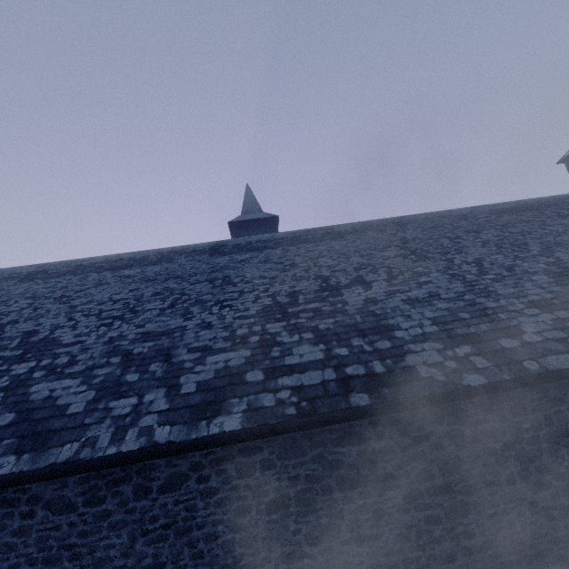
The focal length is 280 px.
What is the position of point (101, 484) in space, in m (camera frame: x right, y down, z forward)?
(-2.78, 3.05, 4.33)

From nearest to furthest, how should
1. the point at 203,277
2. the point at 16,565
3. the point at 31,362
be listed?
1. the point at 16,565
2. the point at 31,362
3. the point at 203,277

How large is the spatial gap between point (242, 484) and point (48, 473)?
9.30ft

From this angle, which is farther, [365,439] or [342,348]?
[342,348]

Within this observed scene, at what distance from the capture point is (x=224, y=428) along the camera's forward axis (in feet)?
14.8

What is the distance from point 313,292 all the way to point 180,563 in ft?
19.5

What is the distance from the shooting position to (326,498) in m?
4.43

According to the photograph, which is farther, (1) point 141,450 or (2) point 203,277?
(2) point 203,277

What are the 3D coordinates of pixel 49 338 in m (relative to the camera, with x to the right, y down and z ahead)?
(-5.94, 1.36, 7.18)

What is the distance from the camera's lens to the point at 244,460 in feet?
14.8

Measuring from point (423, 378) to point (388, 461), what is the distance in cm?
151

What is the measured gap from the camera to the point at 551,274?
763 cm

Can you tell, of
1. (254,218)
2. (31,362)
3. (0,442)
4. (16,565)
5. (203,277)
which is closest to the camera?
(16,565)

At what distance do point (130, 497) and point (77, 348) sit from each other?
3.92m

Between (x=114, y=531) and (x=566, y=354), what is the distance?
8122mm

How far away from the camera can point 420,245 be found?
33.3 ft

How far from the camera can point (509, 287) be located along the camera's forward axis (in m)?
7.26

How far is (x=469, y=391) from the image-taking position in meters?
4.76

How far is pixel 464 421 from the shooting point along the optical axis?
4816 mm

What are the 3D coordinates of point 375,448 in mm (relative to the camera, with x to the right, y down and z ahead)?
(1488, 2678, 4645)

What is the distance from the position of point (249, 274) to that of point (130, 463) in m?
6.23

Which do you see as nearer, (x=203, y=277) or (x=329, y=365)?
(x=329, y=365)

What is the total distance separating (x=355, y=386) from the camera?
198 inches
